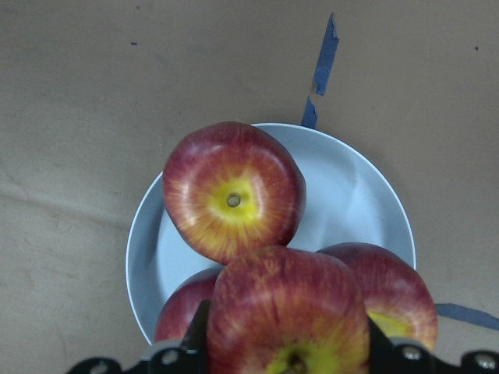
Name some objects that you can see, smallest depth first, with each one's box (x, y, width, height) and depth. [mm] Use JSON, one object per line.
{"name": "blue tape", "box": [313, 14, 26, 82], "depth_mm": 239}
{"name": "blue tape", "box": [301, 96, 16, 33], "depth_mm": 242}
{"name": "light blue plate", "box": [126, 123, 290, 221], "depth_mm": 242}
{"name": "blue tape", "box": [435, 303, 64, 27], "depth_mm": 248}

